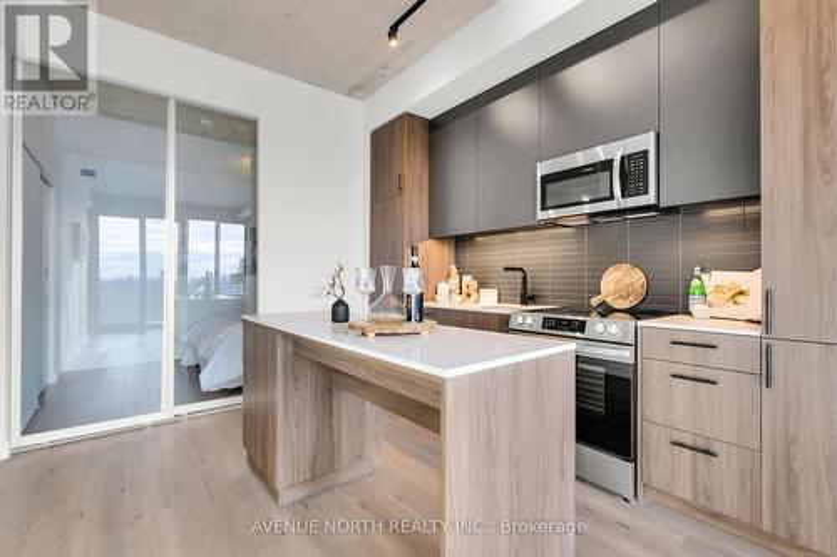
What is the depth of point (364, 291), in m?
1.88
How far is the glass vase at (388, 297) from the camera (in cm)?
188.1
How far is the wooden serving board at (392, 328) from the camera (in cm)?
164.5
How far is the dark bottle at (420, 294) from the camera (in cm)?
176.9
